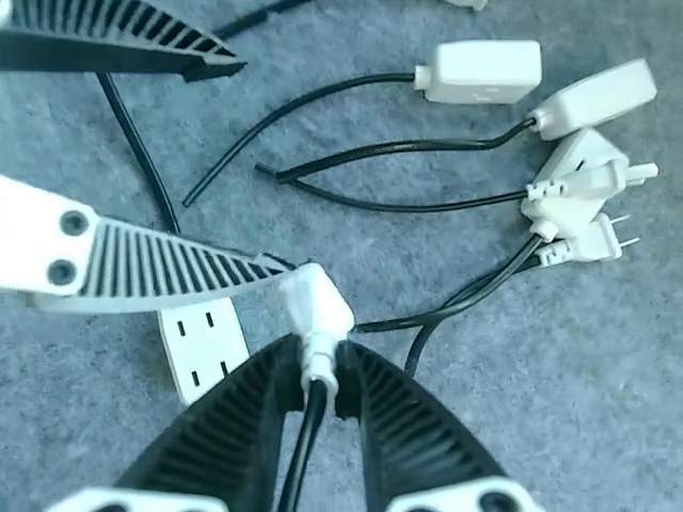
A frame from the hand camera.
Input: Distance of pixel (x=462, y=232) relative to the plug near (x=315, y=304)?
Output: 12.9 centimetres
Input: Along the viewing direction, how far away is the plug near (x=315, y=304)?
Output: 12.8 centimetres
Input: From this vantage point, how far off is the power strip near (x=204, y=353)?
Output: 19.8 centimetres
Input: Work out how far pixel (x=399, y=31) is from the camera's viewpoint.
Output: 23.7 centimetres
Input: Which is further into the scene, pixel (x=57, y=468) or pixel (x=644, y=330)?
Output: pixel (x=644, y=330)
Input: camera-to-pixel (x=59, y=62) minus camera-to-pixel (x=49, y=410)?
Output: -9.7 centimetres
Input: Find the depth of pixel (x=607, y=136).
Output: 25.3 centimetres
